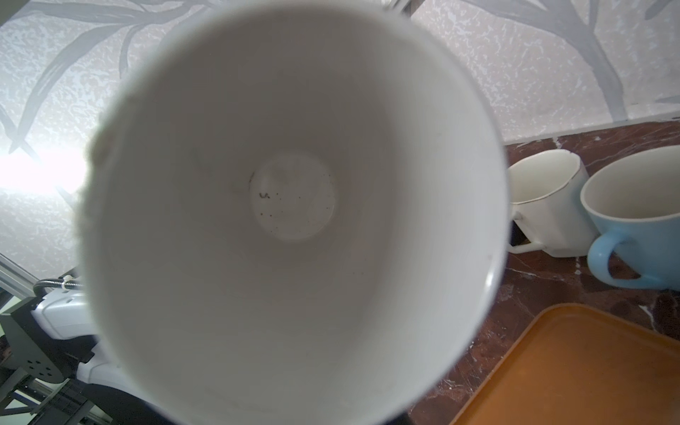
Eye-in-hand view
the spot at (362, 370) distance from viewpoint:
0.07m
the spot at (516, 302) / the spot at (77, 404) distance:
2.64m
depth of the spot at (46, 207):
0.57m
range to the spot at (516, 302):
0.31m
